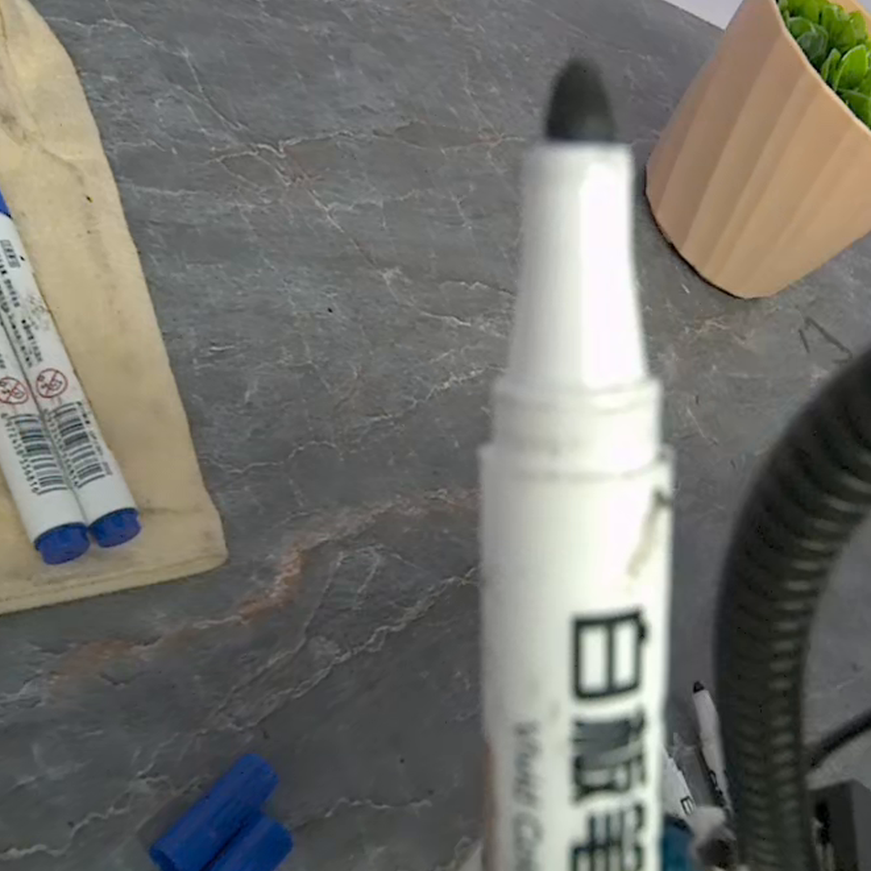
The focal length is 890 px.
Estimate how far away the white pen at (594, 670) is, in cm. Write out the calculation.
Real span ≈ 1.2 cm
Opposite edges: (481, 670), (668, 670)
Span in the image = 668 - 481 = 187 px
Distance from the camera = focal length · real span / span in the image = 890 · 1.2 / 187 = 5.7 cm
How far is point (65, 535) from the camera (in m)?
0.243
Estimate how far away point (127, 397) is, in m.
0.283
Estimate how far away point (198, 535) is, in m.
0.272
